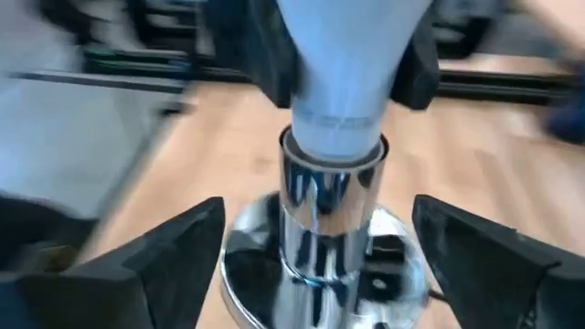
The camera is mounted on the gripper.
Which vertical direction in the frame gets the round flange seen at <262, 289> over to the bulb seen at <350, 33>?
up
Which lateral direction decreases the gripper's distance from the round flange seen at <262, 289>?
left
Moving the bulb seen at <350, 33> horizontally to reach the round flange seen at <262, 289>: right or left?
left
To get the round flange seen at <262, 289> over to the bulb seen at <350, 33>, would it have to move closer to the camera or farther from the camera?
closer
